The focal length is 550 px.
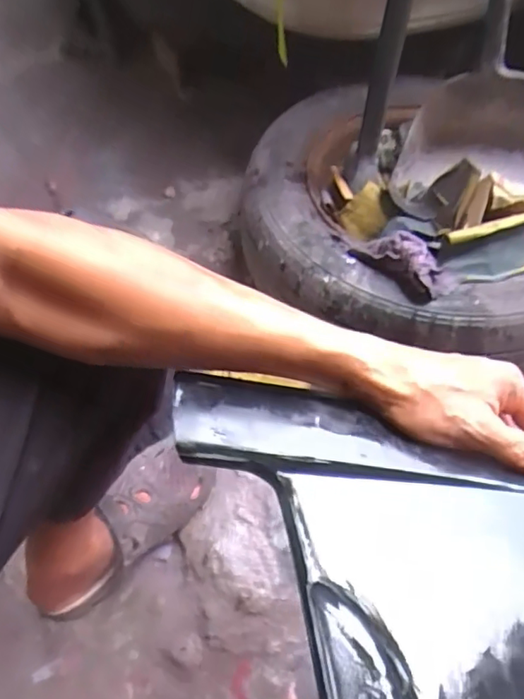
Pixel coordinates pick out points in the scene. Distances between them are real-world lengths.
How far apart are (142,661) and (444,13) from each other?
3.273 feet

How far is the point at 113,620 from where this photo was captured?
0.685m

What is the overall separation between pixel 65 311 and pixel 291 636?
501mm

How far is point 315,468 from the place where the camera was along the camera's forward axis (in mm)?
346

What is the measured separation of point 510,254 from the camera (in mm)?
736

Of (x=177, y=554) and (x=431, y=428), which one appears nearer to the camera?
(x=431, y=428)

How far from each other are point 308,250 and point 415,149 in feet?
1.004

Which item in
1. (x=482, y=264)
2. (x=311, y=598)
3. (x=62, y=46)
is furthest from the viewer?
(x=62, y=46)

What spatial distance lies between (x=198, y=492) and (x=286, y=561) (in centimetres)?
14.0

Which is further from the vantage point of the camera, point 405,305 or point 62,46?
point 62,46

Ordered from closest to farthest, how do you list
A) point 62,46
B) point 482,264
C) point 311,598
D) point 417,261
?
point 311,598 < point 417,261 < point 482,264 < point 62,46

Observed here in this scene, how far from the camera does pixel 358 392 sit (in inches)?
14.15

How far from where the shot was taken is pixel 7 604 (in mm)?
693

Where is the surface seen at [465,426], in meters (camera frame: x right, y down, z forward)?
(0.125, 0.047, 0.342)

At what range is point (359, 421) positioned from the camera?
1.205 feet

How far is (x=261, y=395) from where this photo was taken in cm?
37.8

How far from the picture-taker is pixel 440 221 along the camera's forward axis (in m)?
0.821

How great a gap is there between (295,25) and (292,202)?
294mm

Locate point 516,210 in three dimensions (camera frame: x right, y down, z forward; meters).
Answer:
(0.335, -0.183, 0.729)

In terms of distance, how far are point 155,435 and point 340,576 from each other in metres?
0.238

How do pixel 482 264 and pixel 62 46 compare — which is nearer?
pixel 482 264

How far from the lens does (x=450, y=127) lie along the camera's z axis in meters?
0.860

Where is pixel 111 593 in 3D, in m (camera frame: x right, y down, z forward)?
(-0.189, 0.307, 0.696)
